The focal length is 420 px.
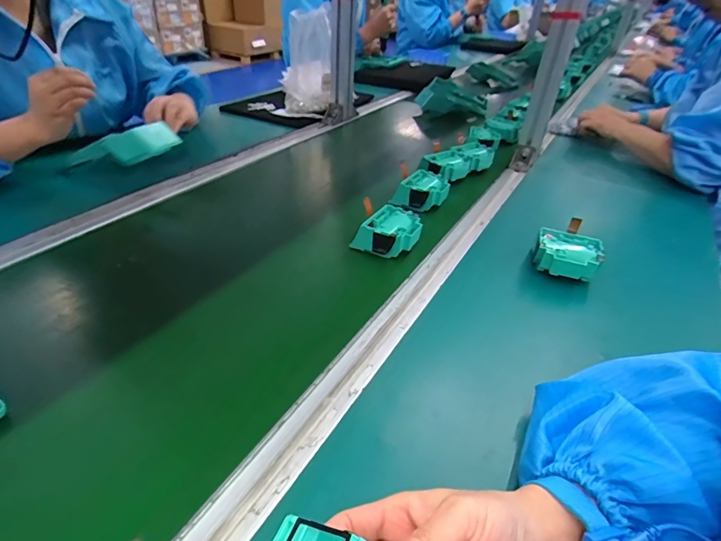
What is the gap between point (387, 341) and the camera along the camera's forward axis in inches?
16.73

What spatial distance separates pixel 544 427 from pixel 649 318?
0.91 metres

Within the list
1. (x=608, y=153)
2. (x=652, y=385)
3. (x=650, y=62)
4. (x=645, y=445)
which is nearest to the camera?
(x=645, y=445)

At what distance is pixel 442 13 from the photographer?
8.248 ft

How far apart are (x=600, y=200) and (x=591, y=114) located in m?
0.25

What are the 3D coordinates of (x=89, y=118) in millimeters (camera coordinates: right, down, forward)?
(-507, -283, 792)

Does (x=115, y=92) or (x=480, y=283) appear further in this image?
(x=480, y=283)

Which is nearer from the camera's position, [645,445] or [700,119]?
[645,445]

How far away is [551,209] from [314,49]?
0.68m

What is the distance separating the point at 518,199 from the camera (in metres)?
0.92

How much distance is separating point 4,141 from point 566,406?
79.0cm

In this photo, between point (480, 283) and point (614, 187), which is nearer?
point (614, 187)

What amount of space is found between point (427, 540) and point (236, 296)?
66.2 centimetres

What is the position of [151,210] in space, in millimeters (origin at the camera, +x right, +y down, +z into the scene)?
(-330, -94, 670)

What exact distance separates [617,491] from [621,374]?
0.12 metres

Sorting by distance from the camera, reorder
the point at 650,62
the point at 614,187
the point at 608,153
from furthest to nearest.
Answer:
the point at 650,62 → the point at 608,153 → the point at 614,187

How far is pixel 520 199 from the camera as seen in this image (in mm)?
917

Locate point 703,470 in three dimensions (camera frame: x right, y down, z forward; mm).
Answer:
(211, 123, 261)

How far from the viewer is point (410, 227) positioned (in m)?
0.57

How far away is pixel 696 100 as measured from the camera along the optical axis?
29.84 inches

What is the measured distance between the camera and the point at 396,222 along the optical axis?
1.907 ft

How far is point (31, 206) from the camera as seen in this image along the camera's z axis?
675 millimetres

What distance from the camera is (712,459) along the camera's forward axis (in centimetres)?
26.4
